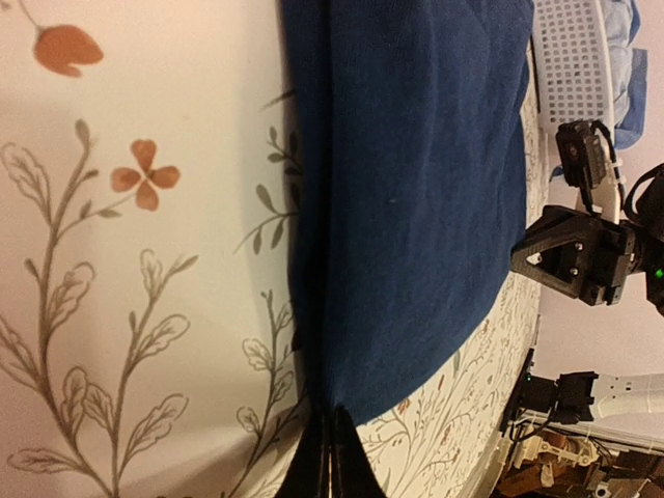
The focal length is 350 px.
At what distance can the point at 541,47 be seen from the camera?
373mm

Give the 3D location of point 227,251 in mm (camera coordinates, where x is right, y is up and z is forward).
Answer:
(-21, -2, 71)

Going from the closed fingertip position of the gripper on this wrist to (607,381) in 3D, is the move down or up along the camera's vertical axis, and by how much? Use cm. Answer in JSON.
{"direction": "down", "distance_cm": 17.1}

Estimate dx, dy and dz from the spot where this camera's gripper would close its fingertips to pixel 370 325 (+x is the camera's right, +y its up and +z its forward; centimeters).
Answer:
(1.2, 2.8, 0.6)

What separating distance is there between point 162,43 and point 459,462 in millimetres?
363

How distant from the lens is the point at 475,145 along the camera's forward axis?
158mm

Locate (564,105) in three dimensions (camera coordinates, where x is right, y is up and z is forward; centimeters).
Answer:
(31.4, 18.5, 37.4)

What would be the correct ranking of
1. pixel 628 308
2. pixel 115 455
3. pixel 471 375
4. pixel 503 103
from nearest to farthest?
pixel 115 455 < pixel 503 103 < pixel 471 375 < pixel 628 308

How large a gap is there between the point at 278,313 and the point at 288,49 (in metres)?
0.06

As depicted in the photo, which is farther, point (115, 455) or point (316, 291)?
point (316, 291)

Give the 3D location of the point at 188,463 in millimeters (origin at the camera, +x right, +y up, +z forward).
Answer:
(-32, -50, 65)

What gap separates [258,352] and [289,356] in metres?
0.01

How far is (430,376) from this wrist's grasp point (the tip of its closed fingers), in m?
0.08

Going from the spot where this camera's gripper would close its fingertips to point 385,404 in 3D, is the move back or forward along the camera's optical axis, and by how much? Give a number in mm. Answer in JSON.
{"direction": "forward", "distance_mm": 32}

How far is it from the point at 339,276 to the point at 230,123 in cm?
4.7

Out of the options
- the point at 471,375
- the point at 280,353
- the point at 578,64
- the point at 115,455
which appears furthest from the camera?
the point at 578,64

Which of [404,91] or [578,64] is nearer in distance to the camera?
[404,91]

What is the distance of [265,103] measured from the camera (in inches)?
2.87

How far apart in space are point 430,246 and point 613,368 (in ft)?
2.61

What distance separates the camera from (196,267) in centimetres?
6.5

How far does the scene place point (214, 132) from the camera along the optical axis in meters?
0.07

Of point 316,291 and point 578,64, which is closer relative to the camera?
point 316,291

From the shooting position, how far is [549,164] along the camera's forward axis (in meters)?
0.52

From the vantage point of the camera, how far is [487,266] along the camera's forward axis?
19.4 centimetres

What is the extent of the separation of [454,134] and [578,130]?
0.554 feet

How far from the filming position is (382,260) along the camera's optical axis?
9.7cm

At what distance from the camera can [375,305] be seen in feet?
0.33
